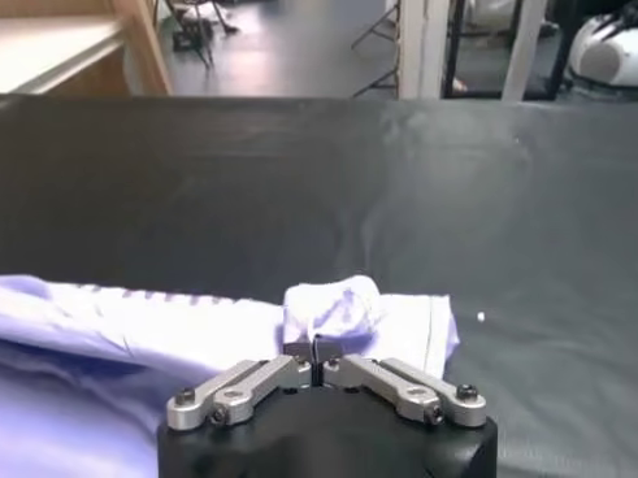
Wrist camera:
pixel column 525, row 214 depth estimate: 419mm
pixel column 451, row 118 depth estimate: 567mm
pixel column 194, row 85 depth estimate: 2993mm
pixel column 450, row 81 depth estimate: 2263mm
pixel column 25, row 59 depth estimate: 944mm
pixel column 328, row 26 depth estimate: 3737mm
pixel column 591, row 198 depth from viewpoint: 431mm
